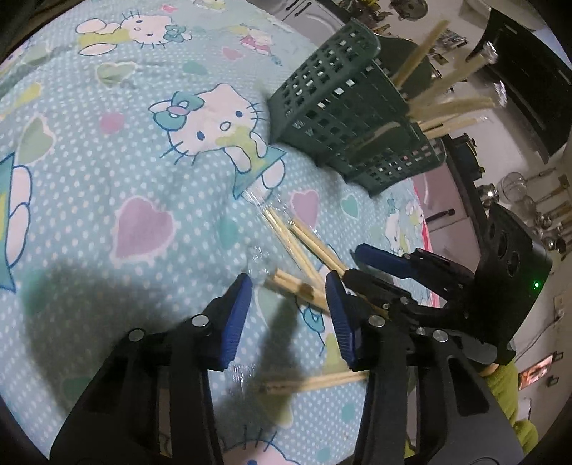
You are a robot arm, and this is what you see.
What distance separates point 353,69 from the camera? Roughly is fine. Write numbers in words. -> four inches
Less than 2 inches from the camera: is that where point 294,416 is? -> no
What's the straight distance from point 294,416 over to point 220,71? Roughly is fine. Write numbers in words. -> eleven inches
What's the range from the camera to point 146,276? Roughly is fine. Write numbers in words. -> three inches
